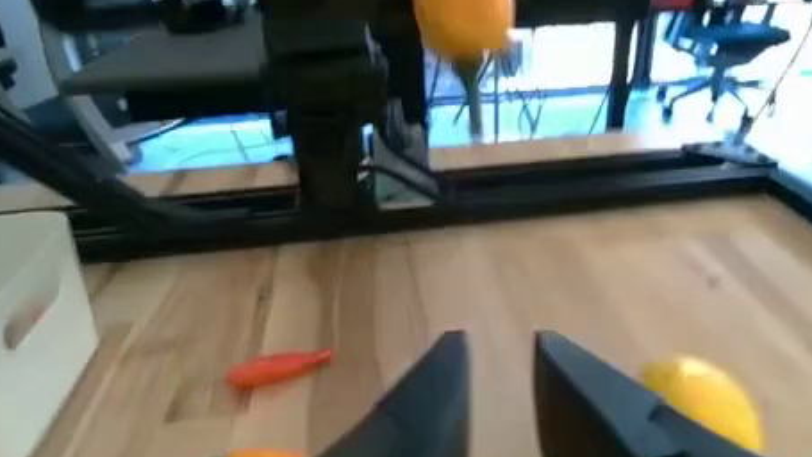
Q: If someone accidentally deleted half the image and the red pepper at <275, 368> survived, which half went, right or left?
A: right
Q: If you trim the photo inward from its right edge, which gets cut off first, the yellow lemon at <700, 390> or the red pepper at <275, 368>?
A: the yellow lemon
